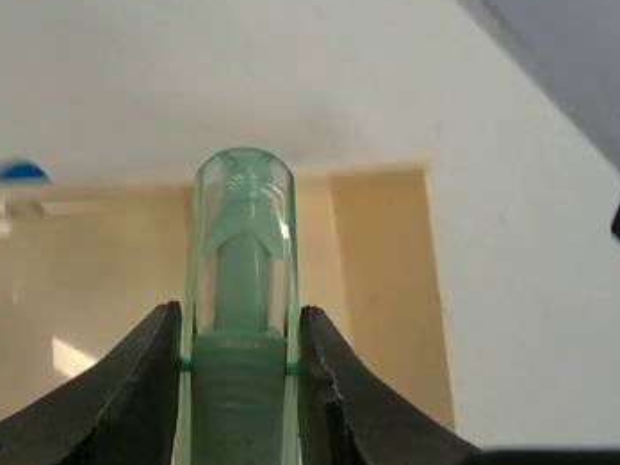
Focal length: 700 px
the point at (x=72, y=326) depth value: 27 cm.
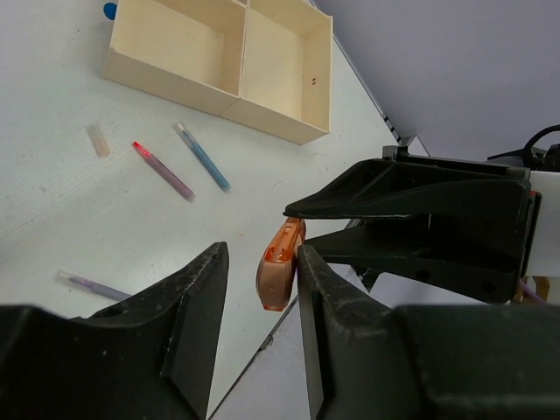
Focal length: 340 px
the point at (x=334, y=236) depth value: 23 cm.
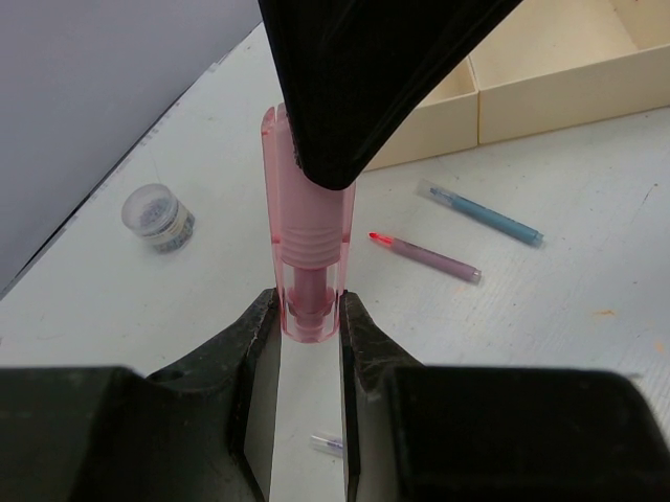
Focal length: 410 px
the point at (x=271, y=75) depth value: 55 cm.
